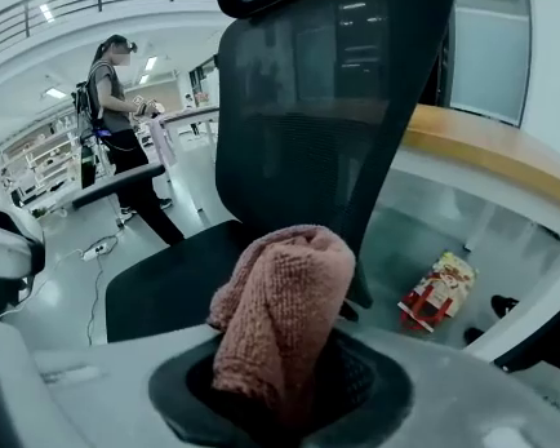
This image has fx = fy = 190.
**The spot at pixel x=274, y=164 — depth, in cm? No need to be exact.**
35 cm

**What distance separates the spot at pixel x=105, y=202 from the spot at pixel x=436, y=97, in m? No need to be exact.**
4.38 m

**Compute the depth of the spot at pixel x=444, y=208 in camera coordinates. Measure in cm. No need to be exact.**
127 cm

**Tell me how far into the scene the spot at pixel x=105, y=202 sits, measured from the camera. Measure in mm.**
2036 mm

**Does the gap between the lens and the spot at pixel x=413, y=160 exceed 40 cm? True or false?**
False

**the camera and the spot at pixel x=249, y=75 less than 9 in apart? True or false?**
False

